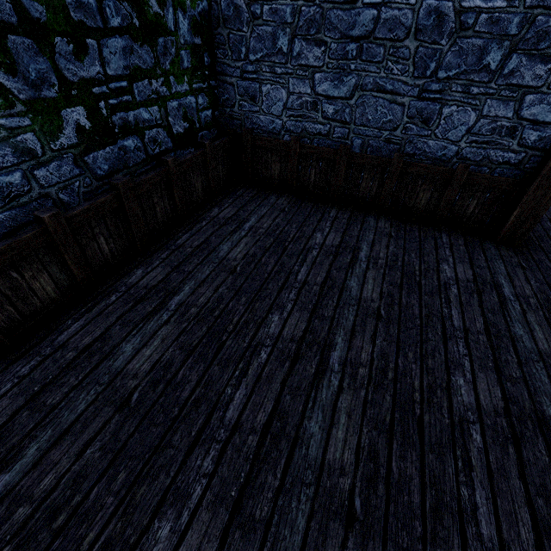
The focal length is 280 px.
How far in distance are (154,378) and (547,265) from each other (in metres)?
5.86

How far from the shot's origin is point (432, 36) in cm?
377

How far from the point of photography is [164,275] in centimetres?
373

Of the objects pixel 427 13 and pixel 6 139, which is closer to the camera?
pixel 6 139

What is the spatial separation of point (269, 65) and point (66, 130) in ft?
11.1

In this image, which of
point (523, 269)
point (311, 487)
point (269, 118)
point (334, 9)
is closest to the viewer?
point (311, 487)

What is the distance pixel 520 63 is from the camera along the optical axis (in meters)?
3.62

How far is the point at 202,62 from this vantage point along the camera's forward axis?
464 cm

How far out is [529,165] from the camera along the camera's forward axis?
4195 millimetres

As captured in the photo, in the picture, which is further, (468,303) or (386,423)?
(468,303)

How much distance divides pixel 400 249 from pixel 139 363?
4043 mm

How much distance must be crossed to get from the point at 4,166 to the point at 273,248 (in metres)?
3.12

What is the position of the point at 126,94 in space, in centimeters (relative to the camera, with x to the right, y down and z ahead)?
(-190, -232, 353)

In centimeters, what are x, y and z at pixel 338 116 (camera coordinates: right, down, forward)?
(109, -274, 475)

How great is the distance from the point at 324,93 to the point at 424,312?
3846mm

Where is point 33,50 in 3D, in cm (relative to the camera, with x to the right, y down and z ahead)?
(-224, -208, 255)

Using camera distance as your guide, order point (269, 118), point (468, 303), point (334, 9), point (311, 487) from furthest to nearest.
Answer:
point (269, 118) > point (334, 9) > point (468, 303) > point (311, 487)

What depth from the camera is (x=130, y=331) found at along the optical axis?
3.03m

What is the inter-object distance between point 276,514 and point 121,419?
1.44 m

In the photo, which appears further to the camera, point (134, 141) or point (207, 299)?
point (134, 141)

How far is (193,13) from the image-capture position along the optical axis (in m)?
4.16

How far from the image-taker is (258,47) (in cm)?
458

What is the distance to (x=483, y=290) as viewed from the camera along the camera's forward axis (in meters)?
3.84
